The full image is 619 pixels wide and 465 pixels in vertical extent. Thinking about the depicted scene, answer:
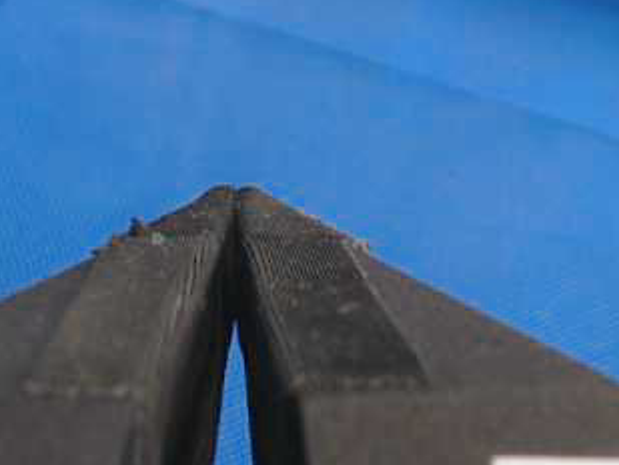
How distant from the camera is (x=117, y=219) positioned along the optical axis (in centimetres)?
26.7

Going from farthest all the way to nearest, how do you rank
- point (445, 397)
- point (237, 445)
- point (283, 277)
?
point (237, 445), point (283, 277), point (445, 397)

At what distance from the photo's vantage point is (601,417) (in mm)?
75

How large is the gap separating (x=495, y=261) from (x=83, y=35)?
0.361 feet

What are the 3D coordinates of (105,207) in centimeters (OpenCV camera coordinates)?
(-4.3, -0.5, 26.9)

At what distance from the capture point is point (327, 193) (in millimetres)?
276

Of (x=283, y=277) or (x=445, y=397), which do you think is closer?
(x=445, y=397)

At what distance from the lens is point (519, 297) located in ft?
0.87

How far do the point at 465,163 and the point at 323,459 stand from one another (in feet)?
0.72

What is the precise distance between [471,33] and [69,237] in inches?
4.40

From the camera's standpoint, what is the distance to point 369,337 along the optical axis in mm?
90

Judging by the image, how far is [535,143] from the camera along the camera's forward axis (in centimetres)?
29.0

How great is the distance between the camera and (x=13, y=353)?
3.33 inches

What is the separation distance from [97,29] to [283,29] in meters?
0.04

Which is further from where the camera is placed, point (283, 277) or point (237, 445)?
point (237, 445)

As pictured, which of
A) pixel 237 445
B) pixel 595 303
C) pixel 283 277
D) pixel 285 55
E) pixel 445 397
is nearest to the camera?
pixel 445 397

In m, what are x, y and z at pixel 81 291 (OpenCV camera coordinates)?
(-0.018, 0.005, 0.101)

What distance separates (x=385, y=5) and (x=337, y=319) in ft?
0.75

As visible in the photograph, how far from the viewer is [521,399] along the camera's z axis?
7.7 centimetres

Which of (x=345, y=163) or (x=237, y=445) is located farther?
(x=345, y=163)

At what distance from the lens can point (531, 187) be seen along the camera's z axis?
11.12 inches

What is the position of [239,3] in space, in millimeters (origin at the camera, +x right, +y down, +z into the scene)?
(-17, -56, 309)

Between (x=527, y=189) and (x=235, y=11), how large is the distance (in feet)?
0.27
